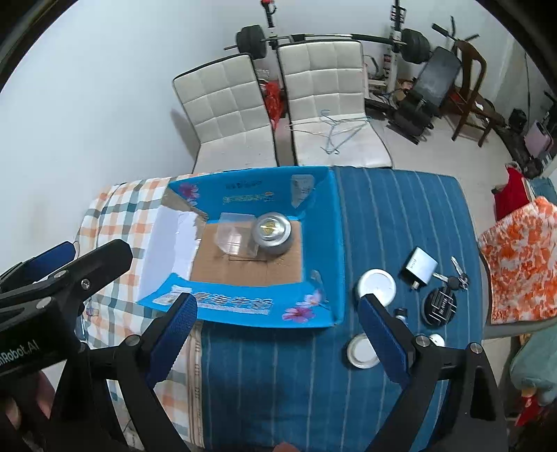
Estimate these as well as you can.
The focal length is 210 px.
open blue cardboard box in frame = True
Euclidean distance point (238,235) to the black round disc @ (439,307) = 16 in
pixel of the round silver tin = (272,232)
lens-to-point (369,275) distance = 14 in
point-to-point distance point (257,279)–point (131,144) = 35 in
